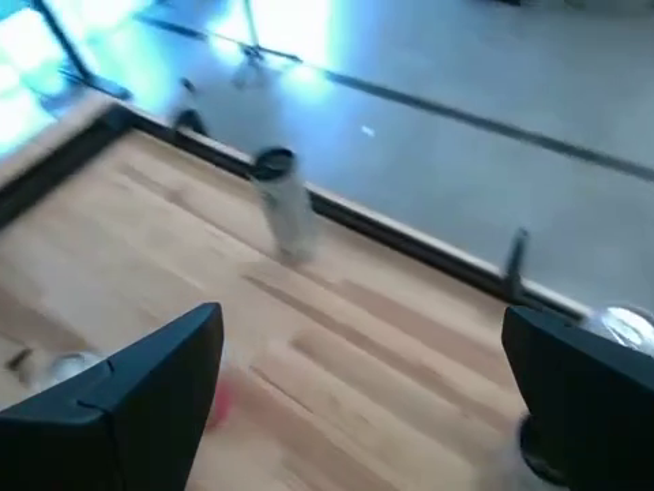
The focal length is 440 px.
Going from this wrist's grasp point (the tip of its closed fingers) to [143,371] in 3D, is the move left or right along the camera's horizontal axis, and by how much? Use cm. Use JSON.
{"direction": "left", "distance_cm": 4.1}

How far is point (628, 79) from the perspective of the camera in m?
2.137

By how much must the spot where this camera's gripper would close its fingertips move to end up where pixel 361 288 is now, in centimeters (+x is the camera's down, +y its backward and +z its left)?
(3.6, -45.3, -3.2)

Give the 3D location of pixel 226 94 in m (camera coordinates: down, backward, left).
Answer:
(-0.801, -2.347, 0.532)

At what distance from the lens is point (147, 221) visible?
2.205 ft

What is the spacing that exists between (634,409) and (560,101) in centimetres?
239.5

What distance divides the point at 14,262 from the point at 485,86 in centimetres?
215.3

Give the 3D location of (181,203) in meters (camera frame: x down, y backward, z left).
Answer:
(-0.064, -0.686, 0.225)

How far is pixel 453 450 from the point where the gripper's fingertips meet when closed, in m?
0.397

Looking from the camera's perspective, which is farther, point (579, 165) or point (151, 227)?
point (579, 165)

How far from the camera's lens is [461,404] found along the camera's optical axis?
1.523ft

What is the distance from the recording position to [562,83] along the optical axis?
85.09 inches

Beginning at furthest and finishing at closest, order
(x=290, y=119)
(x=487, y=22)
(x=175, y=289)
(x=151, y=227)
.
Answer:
(x=487, y=22) → (x=290, y=119) → (x=151, y=227) → (x=175, y=289)

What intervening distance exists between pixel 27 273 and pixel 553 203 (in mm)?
1720

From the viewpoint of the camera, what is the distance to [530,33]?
8.033ft

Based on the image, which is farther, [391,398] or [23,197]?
[23,197]

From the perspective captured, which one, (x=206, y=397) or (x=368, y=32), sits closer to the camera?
(x=206, y=397)

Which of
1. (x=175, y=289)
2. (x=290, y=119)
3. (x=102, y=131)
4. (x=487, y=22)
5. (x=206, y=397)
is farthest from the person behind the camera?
(x=487, y=22)

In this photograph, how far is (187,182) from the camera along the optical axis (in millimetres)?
714

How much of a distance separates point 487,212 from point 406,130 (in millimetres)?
581

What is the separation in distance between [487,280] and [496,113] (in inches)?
70.15

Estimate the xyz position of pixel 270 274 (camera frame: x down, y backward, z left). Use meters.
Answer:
(0.039, -0.589, 0.075)

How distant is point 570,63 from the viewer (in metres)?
2.260

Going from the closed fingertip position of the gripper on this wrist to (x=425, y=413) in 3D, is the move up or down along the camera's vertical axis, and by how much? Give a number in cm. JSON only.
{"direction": "down", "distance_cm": 15.9}

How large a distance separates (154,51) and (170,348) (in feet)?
10.033

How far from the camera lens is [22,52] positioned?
255.1 cm

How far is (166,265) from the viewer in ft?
2.028
